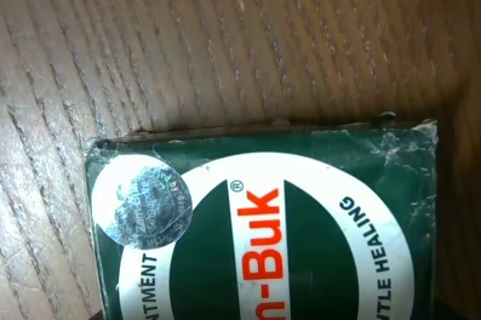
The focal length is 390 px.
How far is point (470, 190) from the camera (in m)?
0.09
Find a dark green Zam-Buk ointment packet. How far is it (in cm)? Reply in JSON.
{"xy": [264, 228], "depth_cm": 7.0}
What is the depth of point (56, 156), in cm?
9.3
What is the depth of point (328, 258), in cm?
7.1
